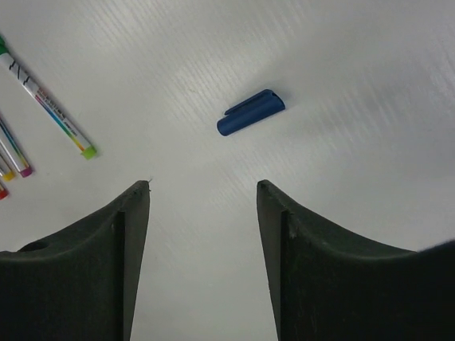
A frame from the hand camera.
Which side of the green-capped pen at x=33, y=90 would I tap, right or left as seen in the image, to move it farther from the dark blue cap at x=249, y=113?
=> right
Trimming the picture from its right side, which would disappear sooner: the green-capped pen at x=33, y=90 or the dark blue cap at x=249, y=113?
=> the dark blue cap
